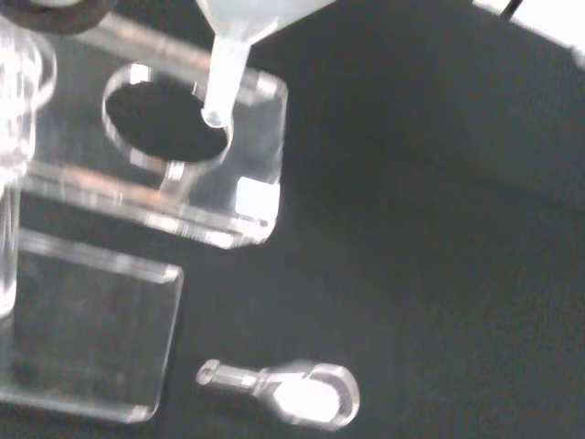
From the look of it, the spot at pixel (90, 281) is 35 cm from the camera.
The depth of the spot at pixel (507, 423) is 43 cm.
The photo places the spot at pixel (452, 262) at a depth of 49 cm.
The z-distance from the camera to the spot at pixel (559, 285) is 54 cm.
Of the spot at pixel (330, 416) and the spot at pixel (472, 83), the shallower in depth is the spot at pixel (330, 416).
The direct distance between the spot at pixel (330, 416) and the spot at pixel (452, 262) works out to 19 cm.
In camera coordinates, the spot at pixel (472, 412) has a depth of 42 cm.
